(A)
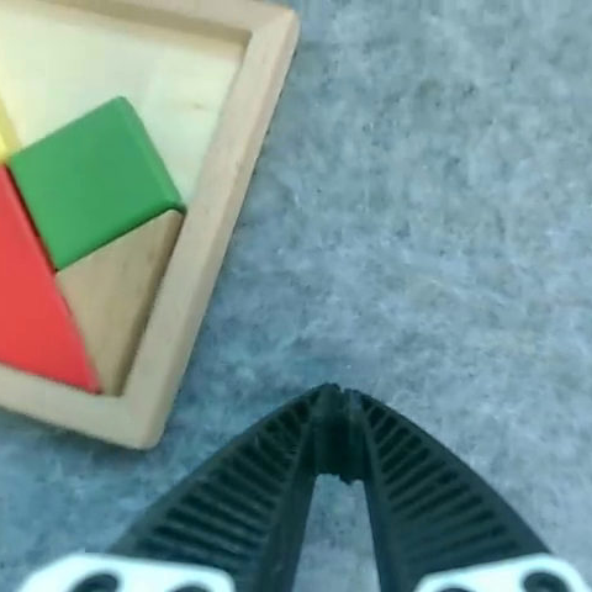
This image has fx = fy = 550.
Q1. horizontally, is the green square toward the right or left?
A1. left

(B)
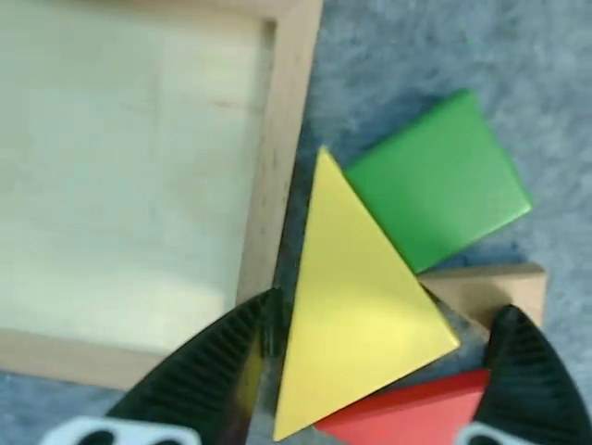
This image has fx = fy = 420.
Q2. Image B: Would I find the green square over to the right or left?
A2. right

